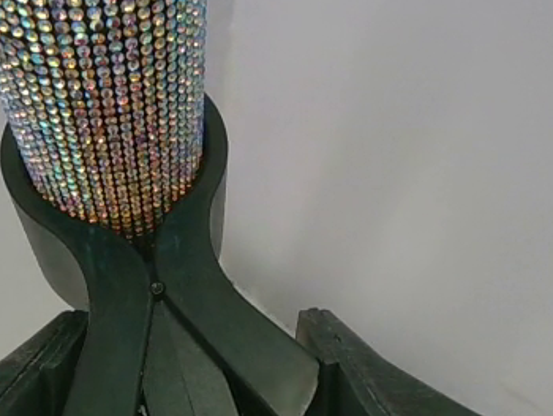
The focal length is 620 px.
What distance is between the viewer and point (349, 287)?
1.513ft

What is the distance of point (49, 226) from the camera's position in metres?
0.12

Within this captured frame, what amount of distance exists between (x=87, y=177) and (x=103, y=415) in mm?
46

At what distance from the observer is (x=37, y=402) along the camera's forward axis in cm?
8.8

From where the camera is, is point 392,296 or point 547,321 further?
point 392,296

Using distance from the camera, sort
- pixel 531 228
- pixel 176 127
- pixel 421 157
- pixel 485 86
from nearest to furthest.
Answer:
pixel 176 127
pixel 485 86
pixel 531 228
pixel 421 157

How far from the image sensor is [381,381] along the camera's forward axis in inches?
3.75

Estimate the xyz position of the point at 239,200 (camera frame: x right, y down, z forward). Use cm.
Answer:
(-3.1, -0.6, 50.0)

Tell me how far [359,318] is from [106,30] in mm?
405

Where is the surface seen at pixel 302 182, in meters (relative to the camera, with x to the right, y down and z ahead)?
(0.017, -0.017, 0.435)

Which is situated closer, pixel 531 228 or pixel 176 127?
pixel 176 127

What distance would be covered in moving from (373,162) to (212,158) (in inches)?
10.06

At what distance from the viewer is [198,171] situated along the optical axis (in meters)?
0.13

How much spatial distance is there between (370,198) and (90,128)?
11.98 inches

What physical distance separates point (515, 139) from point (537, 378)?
160 mm

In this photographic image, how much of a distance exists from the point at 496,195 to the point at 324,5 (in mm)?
136

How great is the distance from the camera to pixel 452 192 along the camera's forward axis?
0.35 meters

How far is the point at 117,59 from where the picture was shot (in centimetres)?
9.9

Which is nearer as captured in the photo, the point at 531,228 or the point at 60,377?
the point at 60,377

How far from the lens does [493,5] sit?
284 millimetres

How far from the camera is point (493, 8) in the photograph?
0.28 m

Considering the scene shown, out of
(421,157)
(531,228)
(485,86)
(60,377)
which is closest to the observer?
(60,377)

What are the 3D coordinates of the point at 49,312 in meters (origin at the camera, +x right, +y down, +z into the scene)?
(-0.158, 0.072, 0.417)
